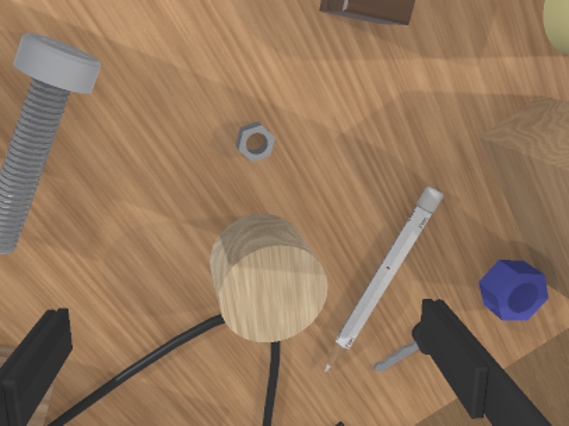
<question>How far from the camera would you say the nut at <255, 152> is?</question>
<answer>around 0.226 m</answer>
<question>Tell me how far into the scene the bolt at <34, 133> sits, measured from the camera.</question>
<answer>around 0.179 m</answer>
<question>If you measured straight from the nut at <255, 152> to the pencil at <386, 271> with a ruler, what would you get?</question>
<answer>around 0.104 m</answer>
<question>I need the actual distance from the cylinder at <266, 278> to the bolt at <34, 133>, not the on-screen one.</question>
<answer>around 0.117 m</answer>
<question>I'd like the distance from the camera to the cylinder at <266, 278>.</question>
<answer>around 0.219 m</answer>
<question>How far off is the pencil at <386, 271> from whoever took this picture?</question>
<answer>around 0.271 m</answer>
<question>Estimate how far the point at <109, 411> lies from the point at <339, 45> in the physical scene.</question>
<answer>around 0.235 m</answer>
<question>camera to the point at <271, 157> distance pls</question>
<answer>around 0.235 m</answer>
